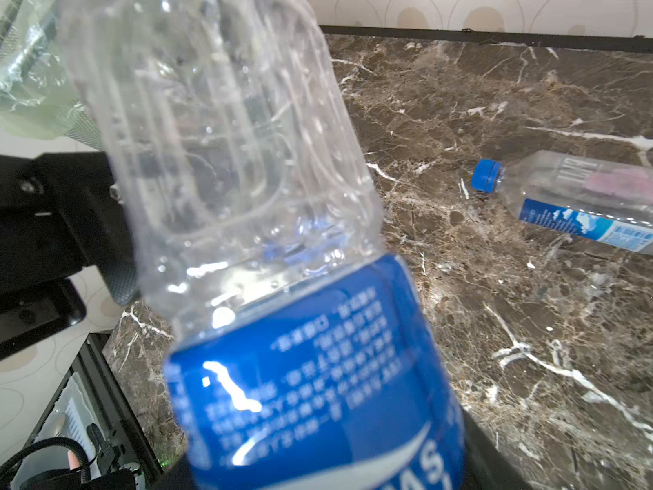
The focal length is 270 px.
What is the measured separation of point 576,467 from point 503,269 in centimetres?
16.0

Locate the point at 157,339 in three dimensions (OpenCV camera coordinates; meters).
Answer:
(-0.291, 0.154, 0.494)

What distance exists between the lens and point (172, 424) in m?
0.426

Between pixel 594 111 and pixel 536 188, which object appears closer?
pixel 536 188

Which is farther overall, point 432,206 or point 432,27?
point 432,27

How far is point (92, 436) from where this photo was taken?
477 millimetres

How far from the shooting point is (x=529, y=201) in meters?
0.236

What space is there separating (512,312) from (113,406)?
627mm

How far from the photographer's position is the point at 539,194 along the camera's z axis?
0.230 m

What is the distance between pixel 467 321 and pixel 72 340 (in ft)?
2.379

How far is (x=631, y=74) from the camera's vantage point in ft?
0.865

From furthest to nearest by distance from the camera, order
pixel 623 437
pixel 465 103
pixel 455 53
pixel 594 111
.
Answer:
1. pixel 455 53
2. pixel 465 103
3. pixel 594 111
4. pixel 623 437

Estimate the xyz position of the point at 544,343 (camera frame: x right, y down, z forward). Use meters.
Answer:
(0.202, 0.085, 0.242)

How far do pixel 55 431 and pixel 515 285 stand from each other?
0.798 m

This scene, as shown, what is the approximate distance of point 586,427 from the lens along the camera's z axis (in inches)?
8.49

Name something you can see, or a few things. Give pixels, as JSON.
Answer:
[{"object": "blue-labelled bottle", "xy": [310, 382]}]

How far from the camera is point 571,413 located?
22.2 cm

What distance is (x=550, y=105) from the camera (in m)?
0.293
